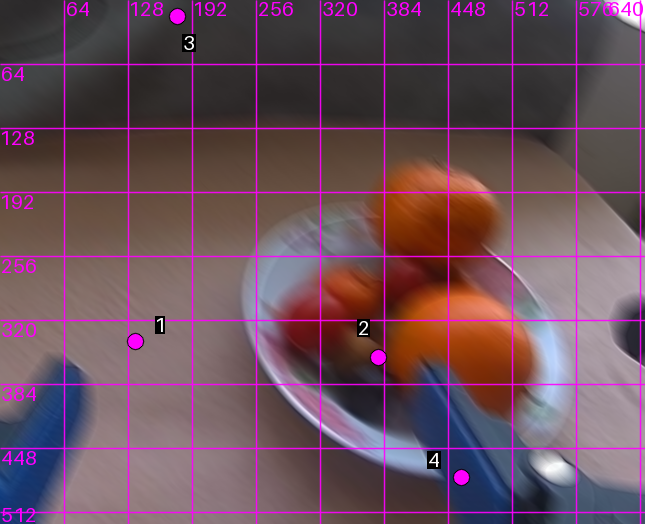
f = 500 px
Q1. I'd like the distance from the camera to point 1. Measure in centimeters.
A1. 24.3 cm

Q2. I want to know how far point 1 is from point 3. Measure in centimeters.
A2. 21.2 cm

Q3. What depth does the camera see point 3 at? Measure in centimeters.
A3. 29.6 cm

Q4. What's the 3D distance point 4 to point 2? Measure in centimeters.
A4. 16.0 cm

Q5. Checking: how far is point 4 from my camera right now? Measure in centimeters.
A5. 8.8 cm

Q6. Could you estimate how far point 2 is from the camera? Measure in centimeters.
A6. 24.8 cm

